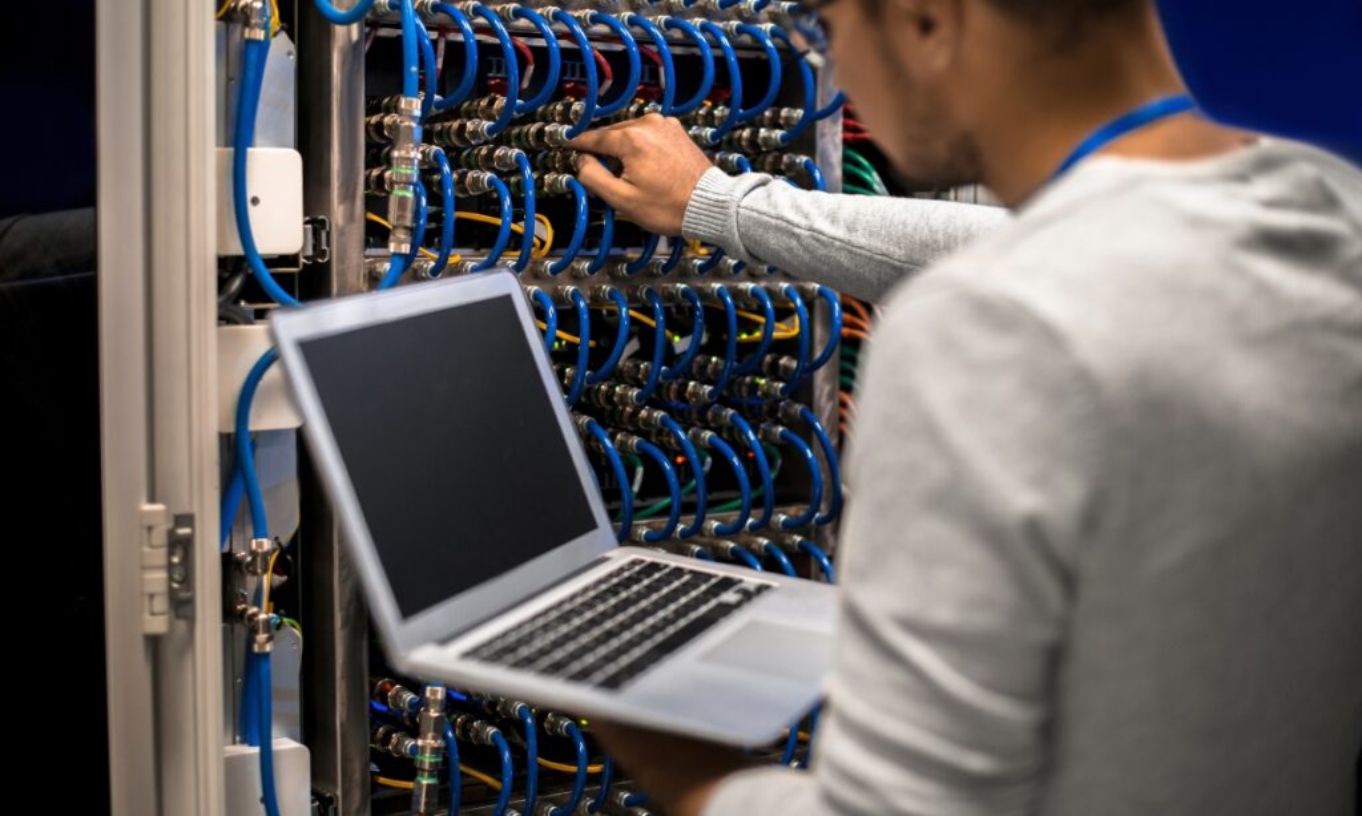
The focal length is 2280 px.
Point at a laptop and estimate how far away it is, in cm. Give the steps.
Position in the image: (524, 529)
Edge pixels: (275, 312), (774, 738)
Span in pixels = √((774 - 275)² + (738 - 312)²) = 656 px
Physical span ≈ 40.3 cm
Distance from the camera = focal length · physical span / span in pixels = 2280 · 40.3 / 656 = 140.1 cm
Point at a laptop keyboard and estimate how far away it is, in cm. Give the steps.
Position in the image: (619, 623)
Edge pixels: (468, 655), (769, 585)
Span in pixels = √((769 - 468)² + (655 - 585)²) = 309 px
Physical span ≈ 18.8 cm
Distance from the camera = focal length · physical span / span in pixels = 2280 · 18.8 / 309 = 138.7 cm
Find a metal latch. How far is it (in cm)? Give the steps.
Position in the image: (165, 568)
Edge pixels: (162, 634), (166, 508)
Span in pixels = √((166 - 162)² + (634 - 508)²) = 126 px
Physical span ≈ 8.8 cm
Distance from the camera = focal length · physical span / span in pixels = 2280 · 8.8 / 126 = 159.2 cm
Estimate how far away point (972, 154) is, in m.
1.17
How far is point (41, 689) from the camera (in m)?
1.61
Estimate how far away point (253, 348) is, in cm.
165.0
